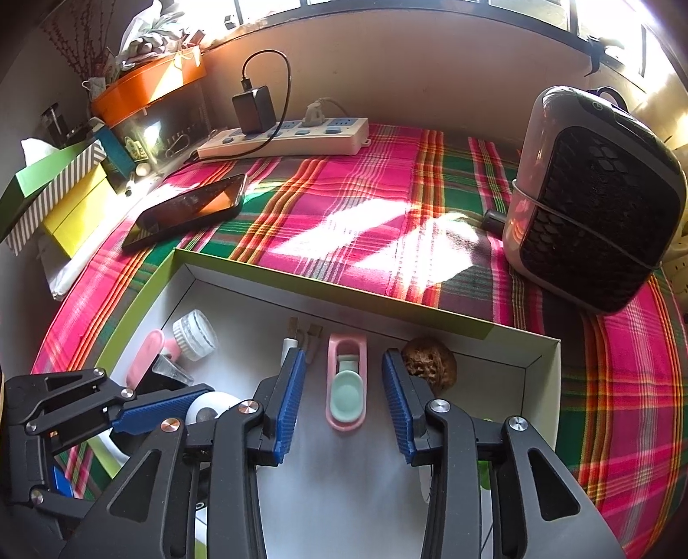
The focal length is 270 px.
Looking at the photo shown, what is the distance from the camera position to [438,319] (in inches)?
4.52

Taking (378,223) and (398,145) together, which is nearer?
(378,223)

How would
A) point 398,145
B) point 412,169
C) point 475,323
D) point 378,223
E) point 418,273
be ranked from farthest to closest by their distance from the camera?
point 398,145, point 412,169, point 378,223, point 418,273, point 475,323

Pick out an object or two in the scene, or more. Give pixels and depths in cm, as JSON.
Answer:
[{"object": "walnut", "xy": [429, 364], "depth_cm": 10.7}]

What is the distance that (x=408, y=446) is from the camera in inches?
2.59

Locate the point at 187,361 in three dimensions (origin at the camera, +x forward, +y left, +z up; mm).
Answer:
(144, 100, -52)

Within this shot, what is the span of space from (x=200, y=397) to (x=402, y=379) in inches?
3.72

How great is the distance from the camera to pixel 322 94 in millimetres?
374

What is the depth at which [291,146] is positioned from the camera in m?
0.30

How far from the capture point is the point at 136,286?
197 millimetres

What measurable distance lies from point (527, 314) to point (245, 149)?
0.37 m

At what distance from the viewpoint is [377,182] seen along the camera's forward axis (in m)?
0.24

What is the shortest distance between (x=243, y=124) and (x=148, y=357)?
1.063 ft

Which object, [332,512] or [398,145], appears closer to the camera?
[332,512]

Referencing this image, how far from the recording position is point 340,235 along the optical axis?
200mm

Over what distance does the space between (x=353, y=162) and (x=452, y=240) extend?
150mm

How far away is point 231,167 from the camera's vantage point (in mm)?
320

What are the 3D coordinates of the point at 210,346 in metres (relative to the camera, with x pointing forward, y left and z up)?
(0.137, 0.077, -0.038)
